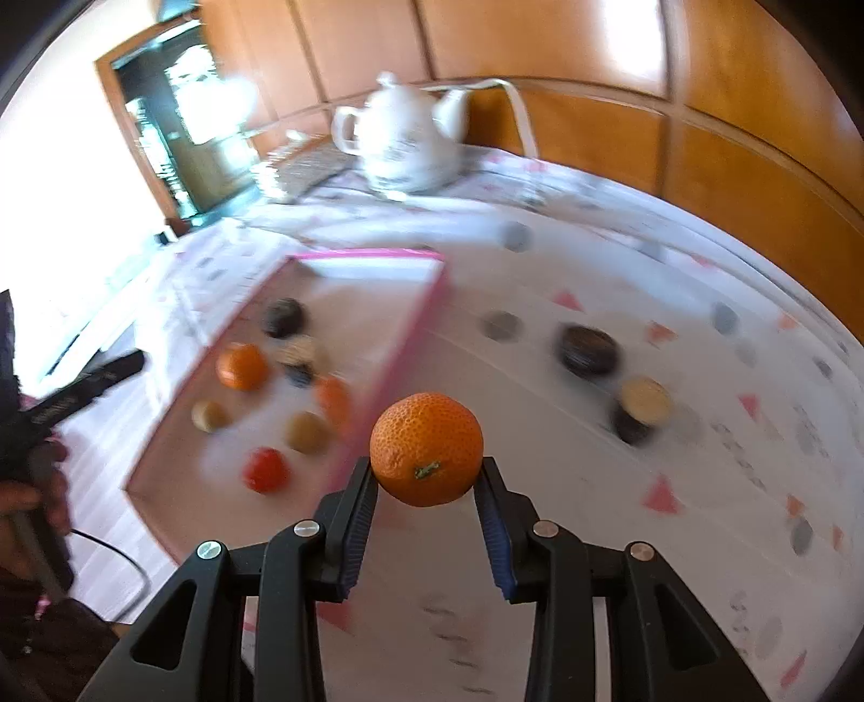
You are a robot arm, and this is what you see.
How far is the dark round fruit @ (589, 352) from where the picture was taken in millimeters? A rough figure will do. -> around 192 mm
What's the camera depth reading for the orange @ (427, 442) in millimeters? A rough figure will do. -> around 101 mm
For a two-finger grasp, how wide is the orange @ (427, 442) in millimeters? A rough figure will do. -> around 37 mm
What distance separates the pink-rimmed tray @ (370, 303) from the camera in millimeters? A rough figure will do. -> around 288 mm
